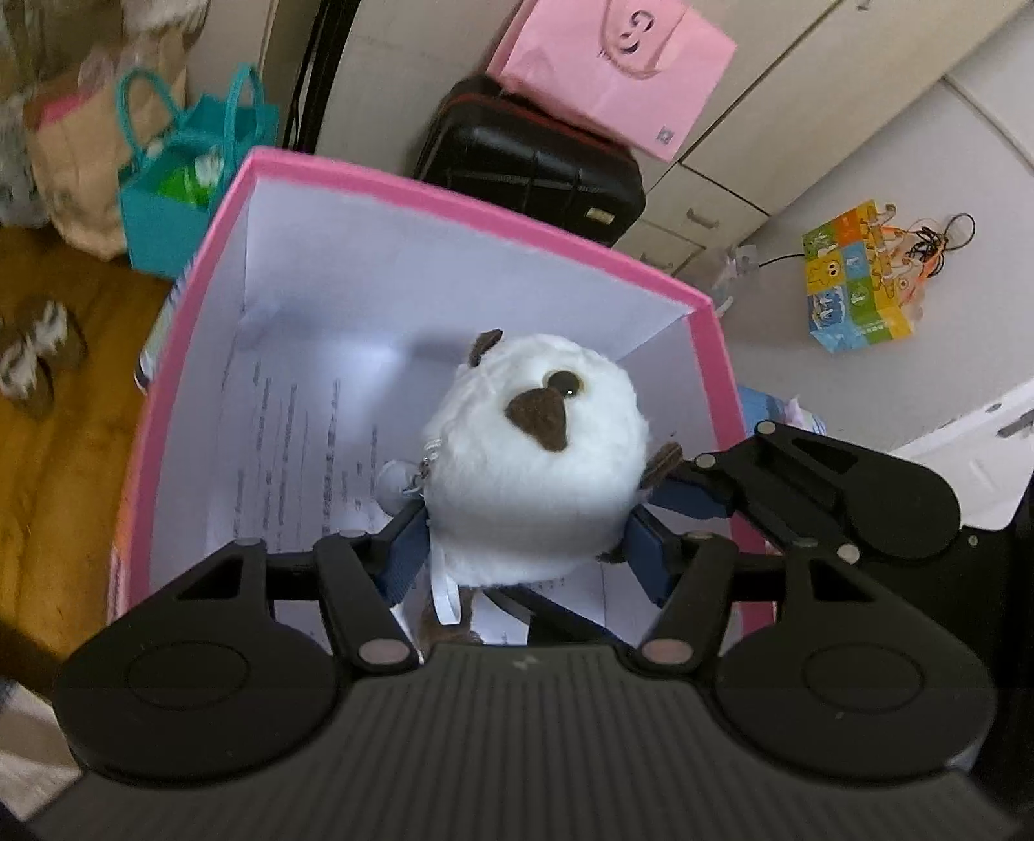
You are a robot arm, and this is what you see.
Q1. Would the white plush go between two walls 5 cm apart?
A1. nope

Q2. Tell me which of the open pink box and the black suitcase is more distant from the lens.
A2. I'd go with the black suitcase.

Q3. What is the distance between the camera and the pink bag?
A3. 57.8 cm or so.

